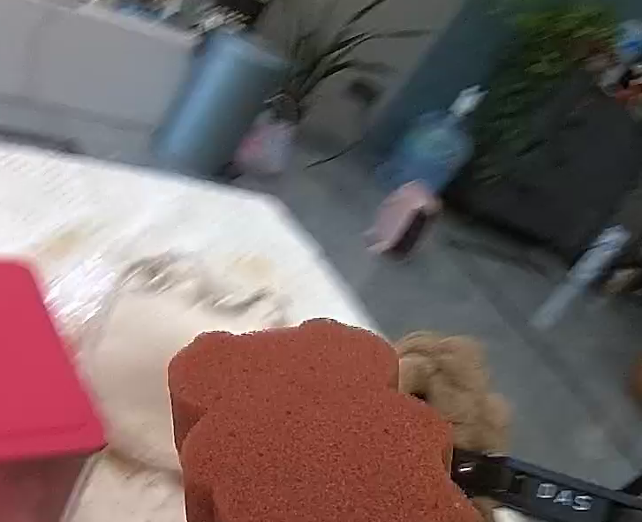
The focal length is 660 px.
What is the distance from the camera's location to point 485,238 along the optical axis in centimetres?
315.2

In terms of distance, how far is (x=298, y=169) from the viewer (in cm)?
242.8

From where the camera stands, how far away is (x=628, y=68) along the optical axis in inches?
122.21

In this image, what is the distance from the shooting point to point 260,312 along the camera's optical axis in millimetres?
440

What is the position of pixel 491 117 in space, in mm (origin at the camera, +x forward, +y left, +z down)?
(2949, -771, -685)

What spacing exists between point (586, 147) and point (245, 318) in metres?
3.136

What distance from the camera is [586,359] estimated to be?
2.602m

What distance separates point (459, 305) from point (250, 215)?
1.540 metres

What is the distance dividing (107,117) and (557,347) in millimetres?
1835

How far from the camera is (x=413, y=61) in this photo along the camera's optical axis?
2690 mm

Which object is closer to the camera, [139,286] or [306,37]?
[139,286]

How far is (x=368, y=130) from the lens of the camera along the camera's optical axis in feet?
9.309

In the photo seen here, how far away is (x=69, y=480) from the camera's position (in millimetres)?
222

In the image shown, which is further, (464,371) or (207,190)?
(207,190)

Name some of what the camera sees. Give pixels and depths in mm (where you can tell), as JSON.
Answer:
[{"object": "plush dog", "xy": [454, 383], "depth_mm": 332}, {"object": "cream cloth bag", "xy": [136, 374], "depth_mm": 373}, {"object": "brown bear-shaped sponge", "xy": [317, 472]}]

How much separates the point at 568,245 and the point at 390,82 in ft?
5.544

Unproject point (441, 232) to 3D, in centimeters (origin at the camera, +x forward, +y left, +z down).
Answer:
(280.0, -51.2, -12.7)

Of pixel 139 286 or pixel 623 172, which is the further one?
pixel 623 172
